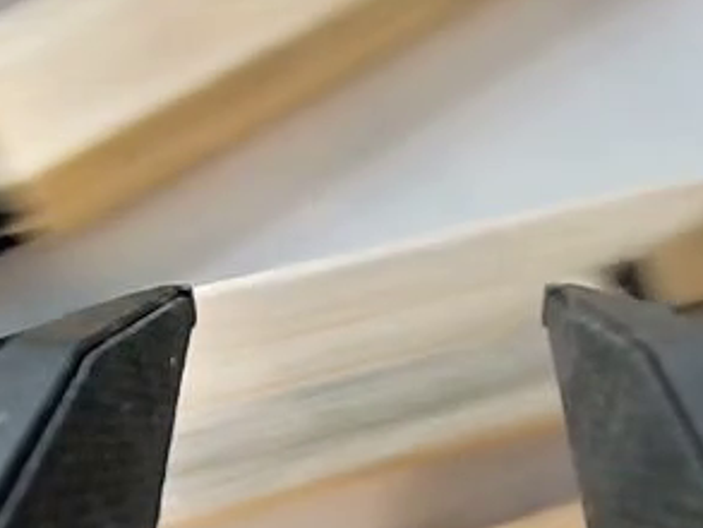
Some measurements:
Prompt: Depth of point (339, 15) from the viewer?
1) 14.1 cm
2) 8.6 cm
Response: 1

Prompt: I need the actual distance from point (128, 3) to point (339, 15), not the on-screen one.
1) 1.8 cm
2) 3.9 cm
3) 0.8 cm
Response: 2

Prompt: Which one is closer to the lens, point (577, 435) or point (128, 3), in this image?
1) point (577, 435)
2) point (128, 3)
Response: 1

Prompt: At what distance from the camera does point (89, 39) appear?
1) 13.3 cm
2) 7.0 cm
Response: 1

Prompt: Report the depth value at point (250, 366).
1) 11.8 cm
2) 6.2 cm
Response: 1

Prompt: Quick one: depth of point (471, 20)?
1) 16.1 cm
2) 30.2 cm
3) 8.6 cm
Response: 1

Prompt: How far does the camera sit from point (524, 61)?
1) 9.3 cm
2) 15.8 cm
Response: 2

